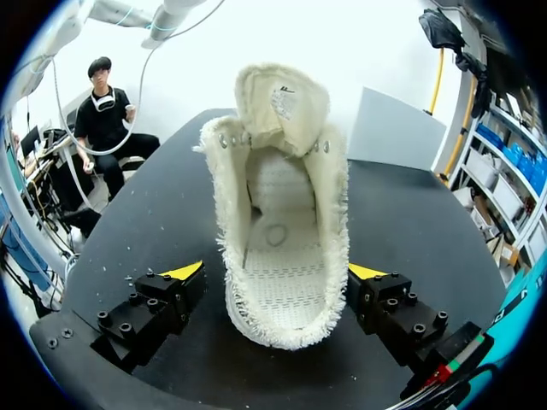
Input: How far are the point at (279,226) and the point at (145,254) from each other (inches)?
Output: About 5.2 in
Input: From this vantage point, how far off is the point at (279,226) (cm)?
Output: About 16.1 cm
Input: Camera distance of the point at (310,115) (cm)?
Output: About 12.8 cm
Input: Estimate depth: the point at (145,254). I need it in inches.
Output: About 5.3 in
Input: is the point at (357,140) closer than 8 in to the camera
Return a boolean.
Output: False
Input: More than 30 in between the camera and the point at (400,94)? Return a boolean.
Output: True
